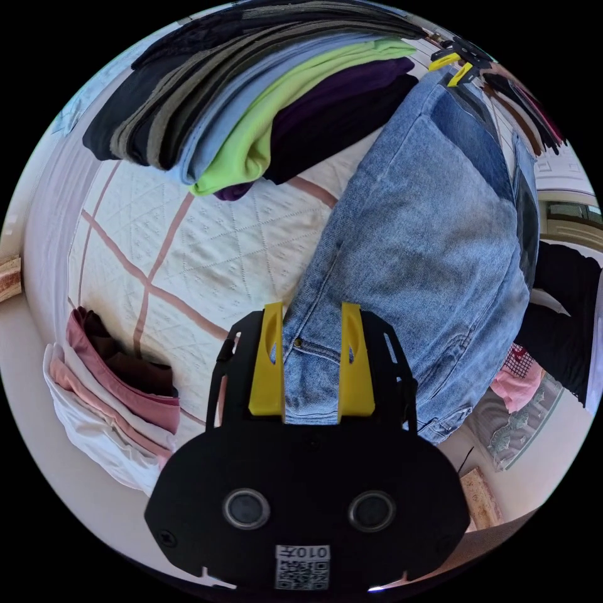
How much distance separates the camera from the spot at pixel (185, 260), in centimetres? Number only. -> 13.1
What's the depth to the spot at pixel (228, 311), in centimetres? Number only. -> 14.5
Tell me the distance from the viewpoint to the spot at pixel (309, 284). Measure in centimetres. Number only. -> 13.6
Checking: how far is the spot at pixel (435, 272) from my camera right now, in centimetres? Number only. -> 13.9
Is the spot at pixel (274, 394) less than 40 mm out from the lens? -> no
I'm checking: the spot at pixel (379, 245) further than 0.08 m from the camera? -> yes
